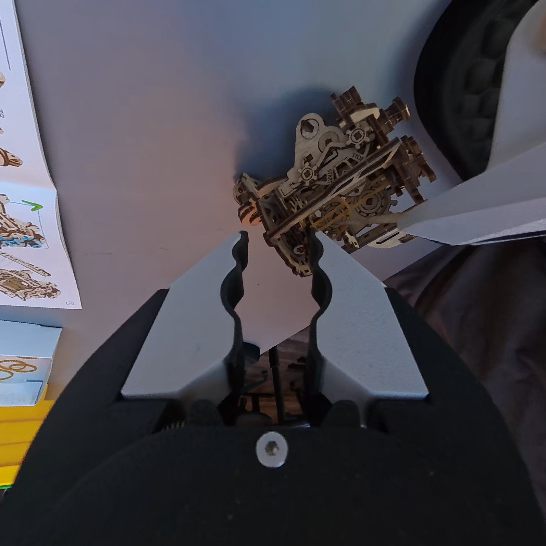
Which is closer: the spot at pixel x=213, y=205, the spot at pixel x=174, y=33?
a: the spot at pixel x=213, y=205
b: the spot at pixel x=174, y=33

b

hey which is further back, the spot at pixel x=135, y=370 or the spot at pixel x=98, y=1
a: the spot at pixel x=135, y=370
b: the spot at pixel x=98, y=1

b

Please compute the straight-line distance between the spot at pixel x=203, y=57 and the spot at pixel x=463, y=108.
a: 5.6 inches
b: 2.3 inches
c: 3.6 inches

a

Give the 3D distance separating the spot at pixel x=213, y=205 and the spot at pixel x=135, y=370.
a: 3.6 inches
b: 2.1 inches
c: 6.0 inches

c

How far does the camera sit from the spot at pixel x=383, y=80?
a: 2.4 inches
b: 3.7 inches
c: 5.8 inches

c

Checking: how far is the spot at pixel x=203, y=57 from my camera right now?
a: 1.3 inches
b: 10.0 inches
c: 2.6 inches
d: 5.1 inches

d

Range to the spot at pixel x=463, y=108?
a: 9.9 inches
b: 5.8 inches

b

